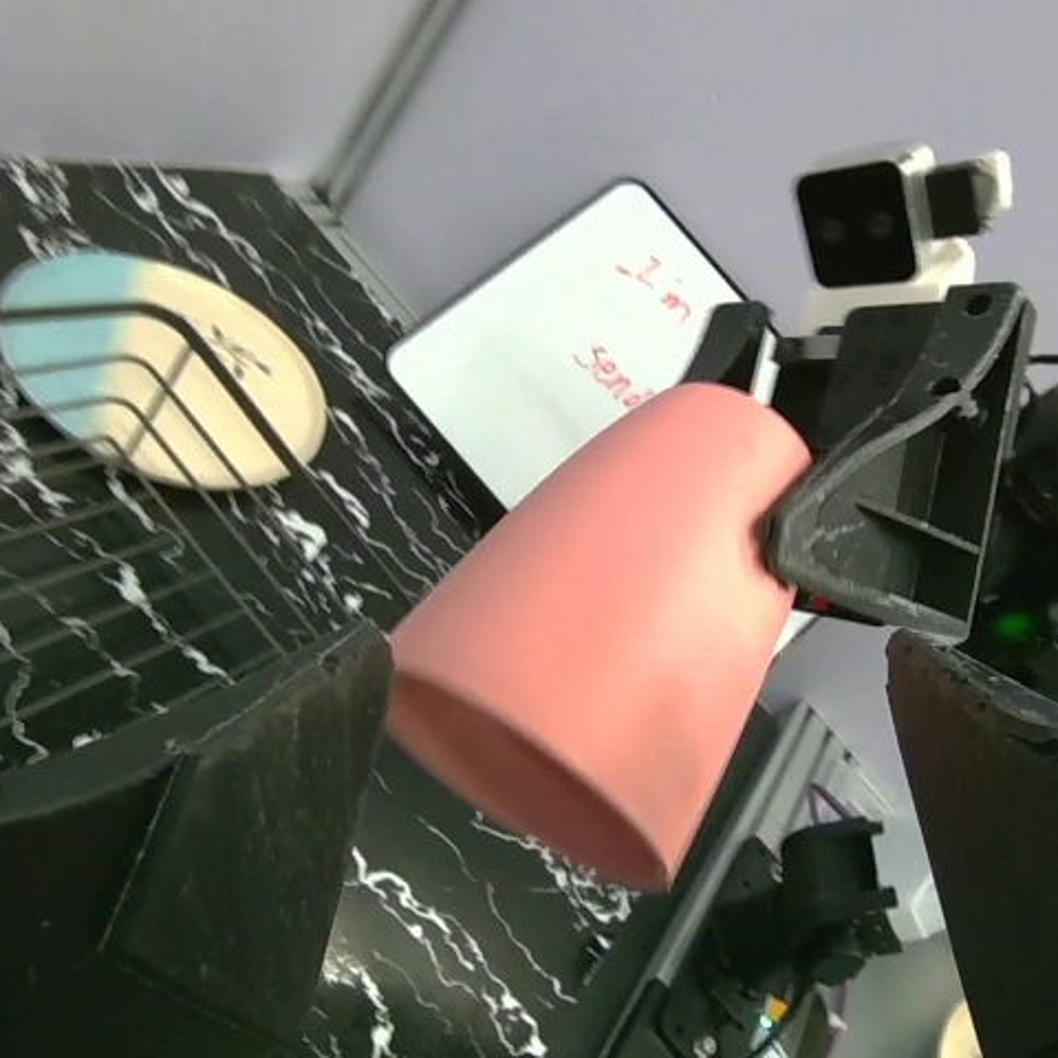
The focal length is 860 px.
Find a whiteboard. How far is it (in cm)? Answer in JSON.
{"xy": [589, 320], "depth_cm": 75.8}
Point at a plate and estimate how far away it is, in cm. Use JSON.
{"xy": [93, 373], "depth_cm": 55.0}
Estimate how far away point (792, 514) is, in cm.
18.7
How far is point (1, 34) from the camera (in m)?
0.551
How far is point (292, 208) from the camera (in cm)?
81.4
